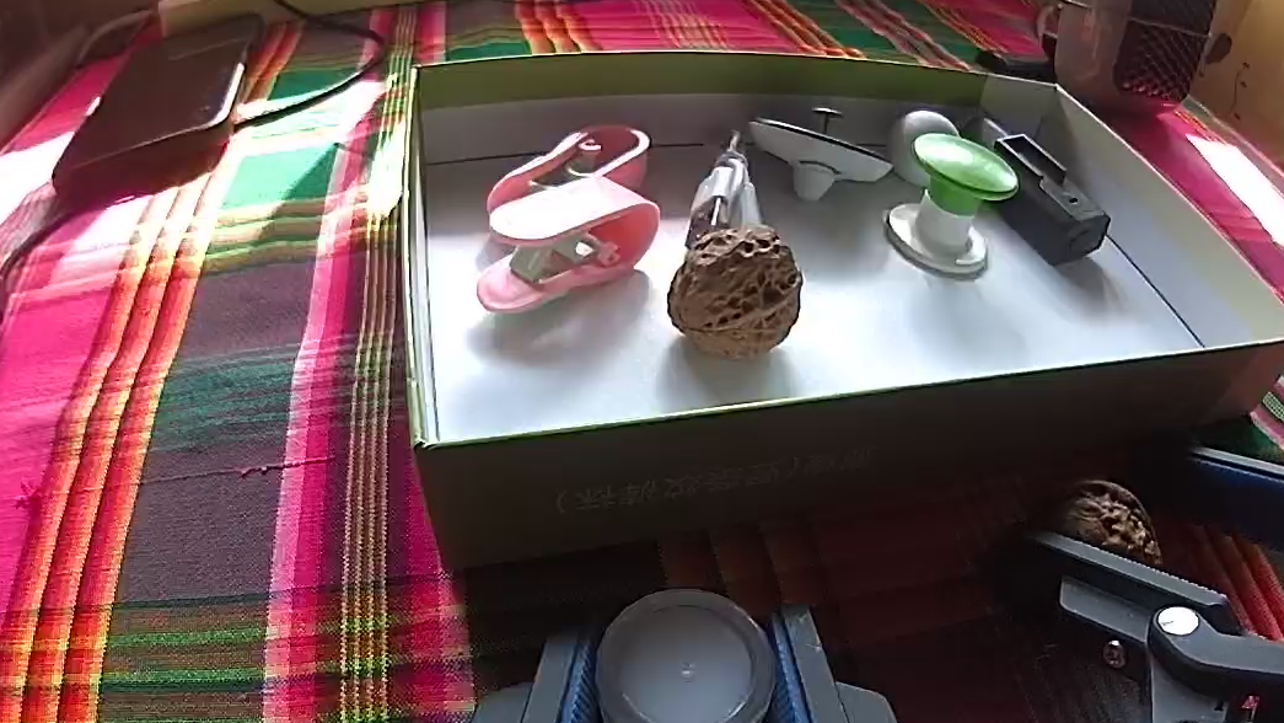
**If someone pokes the left side of the dark phone at <157, 124> from the camera's perspective, does it slide closer or farther with respect to the green lid at <962, 169>?**
Closer

**In image coordinates where x increases rightward, what sign, negative or positive, does the horizontal displacement from the dark phone at <157, 124> to the green lid at <962, 169> have?**
Positive

